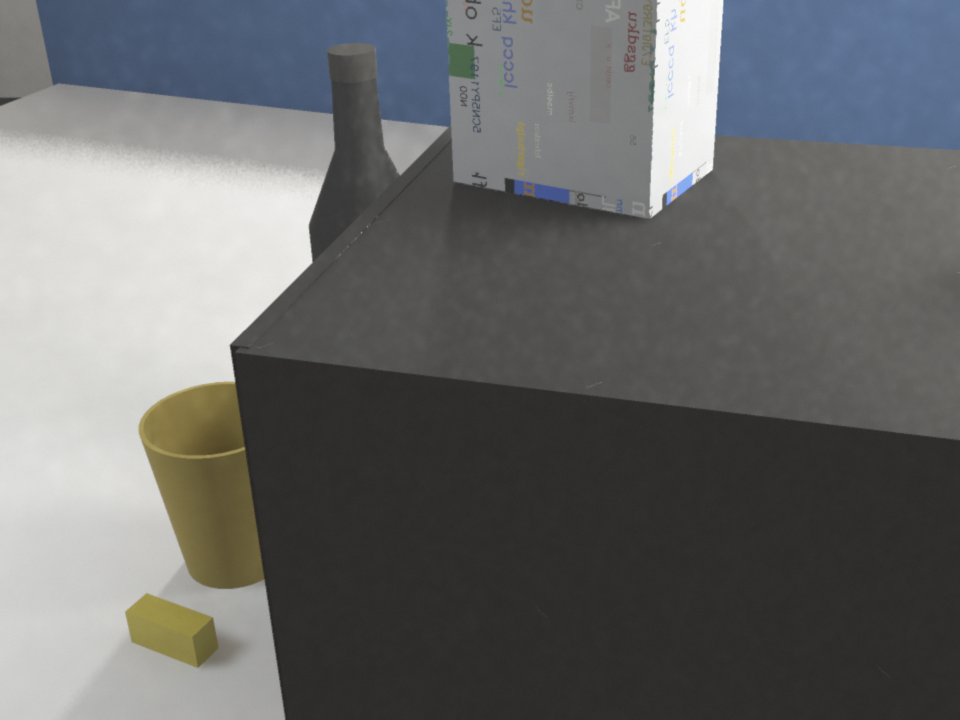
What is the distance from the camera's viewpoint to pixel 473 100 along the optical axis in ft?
1.658

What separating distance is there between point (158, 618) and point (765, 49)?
0.969 m

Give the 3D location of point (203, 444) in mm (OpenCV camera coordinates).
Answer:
(-180, 55, 792)

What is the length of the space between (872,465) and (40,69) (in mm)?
4233

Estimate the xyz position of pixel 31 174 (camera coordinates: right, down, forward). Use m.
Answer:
(-0.543, -0.225, 1.471)

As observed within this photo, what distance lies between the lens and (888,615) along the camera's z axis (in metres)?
0.372

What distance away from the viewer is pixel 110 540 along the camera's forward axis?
0.817m

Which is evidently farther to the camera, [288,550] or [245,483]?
[245,483]

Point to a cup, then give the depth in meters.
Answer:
(205,482), 0.716 meters

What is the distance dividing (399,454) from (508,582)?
0.058m

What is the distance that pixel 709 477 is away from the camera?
36.7 cm

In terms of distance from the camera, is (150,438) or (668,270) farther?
(150,438)

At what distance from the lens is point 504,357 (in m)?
0.389

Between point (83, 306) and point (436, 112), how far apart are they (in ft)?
1.985

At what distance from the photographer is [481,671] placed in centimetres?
43.3

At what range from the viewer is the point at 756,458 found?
359mm

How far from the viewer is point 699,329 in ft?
1.316

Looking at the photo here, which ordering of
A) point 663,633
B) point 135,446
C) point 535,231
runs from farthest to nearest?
point 135,446 > point 535,231 > point 663,633
